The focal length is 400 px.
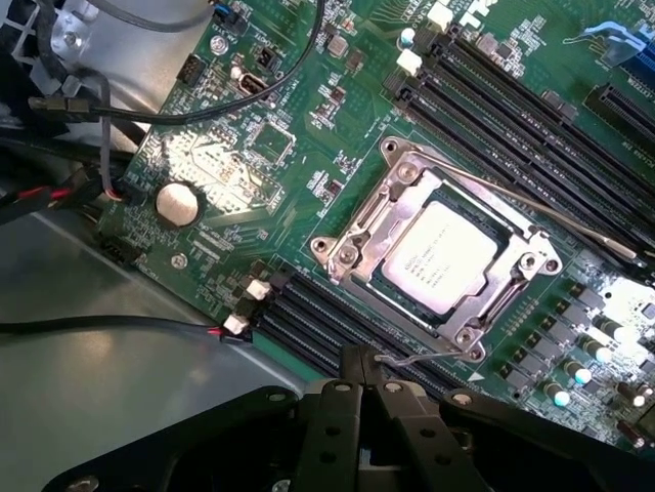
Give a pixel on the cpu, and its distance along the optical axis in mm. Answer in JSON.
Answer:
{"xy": [440, 256], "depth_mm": 183}

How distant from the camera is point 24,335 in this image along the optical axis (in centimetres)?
19.8

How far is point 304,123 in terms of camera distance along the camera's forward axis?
0.18 metres

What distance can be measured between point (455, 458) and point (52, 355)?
20.5cm

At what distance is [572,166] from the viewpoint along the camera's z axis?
0.17 metres

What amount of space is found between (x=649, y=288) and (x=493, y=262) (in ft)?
0.26

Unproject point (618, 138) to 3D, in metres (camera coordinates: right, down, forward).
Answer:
(0.129, -0.049, 0.176)

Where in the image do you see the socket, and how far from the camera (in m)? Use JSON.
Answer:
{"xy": [358, 241], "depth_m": 0.187}

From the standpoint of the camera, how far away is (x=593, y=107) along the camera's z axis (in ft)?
0.56

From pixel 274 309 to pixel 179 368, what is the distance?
55mm

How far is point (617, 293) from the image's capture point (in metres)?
0.19

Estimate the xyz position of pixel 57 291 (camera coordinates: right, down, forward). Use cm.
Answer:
(-13.1, 2.0, 19.4)

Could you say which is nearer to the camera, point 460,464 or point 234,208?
point 460,464

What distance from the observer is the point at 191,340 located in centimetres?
19.2

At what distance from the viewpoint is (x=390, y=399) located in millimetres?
105

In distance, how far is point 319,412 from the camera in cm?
9.5

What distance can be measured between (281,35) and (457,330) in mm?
156

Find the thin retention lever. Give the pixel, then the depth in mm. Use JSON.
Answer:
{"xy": [550, 213], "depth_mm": 180}

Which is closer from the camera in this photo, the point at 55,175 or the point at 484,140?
the point at 484,140

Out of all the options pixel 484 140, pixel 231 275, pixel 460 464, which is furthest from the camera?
pixel 231 275
